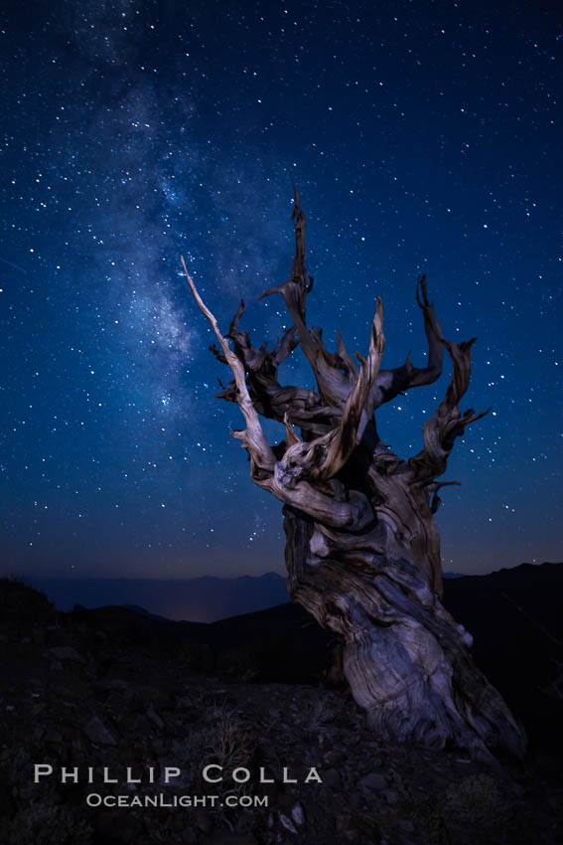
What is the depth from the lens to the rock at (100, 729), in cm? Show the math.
Edges: (91, 717), (113, 745)
Actual size across the line of sight ≈ 29.2 cm
Size in the image = √((113 − 91)² + (745 − 717)²) = 36 px
Focal length ≈ 460 px
Depth = focal length × actual size / size in the image = 460 × 29.2 / 36 = 373.1 cm
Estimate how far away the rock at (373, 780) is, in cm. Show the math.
Edges: (359, 781), (388, 783)
Actual size across the line of sight ≈ 25.3 cm
Size in the image = √((388 − 359)² + (783 − 781)²) = 29 px
Depth = focal length × actual size / size in the image = 460 × 25.3 / 29 = 401.3 cm
